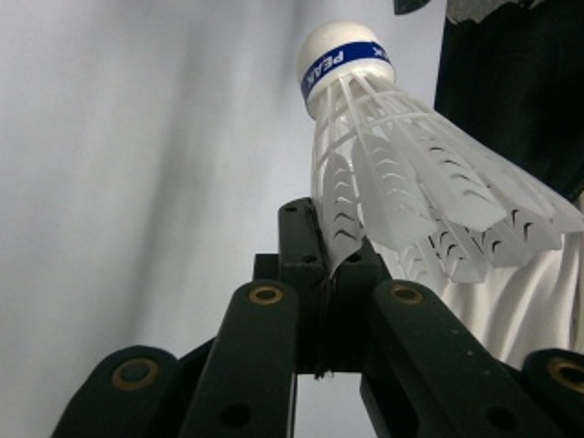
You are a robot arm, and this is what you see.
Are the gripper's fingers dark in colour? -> Yes, the gripper's fingers are dark.
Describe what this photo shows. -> A dark gripper with brass-coloured rings at its joints reaches up from the bottom of the view, with a white shuttlecock at its fingertips. Behind them is a pale, smooth surface, with dark material and light folded fabric on the right.
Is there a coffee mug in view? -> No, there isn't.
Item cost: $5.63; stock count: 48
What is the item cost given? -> The item cost given is $5.63.
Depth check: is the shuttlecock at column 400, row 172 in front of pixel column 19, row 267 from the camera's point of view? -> yes
